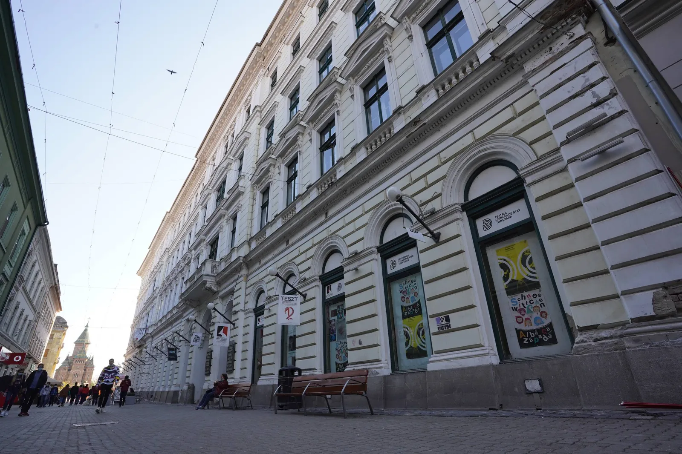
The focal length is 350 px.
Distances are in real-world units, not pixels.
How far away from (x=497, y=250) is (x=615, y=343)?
2.75 m

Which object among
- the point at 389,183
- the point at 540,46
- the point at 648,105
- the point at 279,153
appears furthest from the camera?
the point at 279,153

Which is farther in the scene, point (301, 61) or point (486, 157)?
point (301, 61)

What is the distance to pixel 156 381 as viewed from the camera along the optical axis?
30.6 m

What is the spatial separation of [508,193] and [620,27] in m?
3.21

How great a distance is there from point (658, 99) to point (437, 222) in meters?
4.28

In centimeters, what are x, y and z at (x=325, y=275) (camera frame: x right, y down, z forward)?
(-52, 166, 1198)

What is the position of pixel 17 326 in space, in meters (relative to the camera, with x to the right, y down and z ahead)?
(-29.47, 9.03, 31.86)

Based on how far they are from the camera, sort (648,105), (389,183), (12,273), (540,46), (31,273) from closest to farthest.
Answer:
(648,105) → (540,46) → (389,183) → (12,273) → (31,273)

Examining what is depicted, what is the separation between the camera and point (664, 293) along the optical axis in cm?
464

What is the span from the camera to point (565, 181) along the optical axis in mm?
6180

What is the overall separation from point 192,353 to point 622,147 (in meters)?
23.5

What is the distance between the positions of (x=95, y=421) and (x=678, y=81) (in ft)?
46.8

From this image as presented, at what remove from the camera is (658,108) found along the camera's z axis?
18.4 feet

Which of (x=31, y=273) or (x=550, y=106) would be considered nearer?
(x=550, y=106)

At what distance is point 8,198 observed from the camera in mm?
18000

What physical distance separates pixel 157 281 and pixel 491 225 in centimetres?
4490

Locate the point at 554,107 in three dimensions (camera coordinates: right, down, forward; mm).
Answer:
(4006, -2253, 6562)

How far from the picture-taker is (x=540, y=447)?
10.1 ft

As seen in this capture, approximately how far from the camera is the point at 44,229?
31.4m

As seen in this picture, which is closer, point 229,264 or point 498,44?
point 498,44

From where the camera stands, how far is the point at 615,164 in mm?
5496

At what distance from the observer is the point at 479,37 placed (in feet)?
27.4
